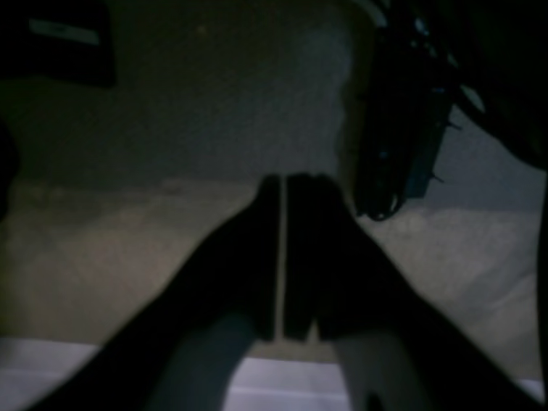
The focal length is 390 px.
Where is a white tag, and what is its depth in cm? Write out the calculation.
Location: (50, 29)
Edges: (29, 25), (99, 38)
Size in pixels = √((99 - 29)² + (38 - 25)²) = 71 px
Real size ≈ 9.8 cm
Depth = focal length · real size / size in pixels = 390 · 9.8 / 71 = 53.8 cm
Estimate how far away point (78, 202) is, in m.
0.755
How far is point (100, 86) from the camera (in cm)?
60.7
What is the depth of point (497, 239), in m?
0.723
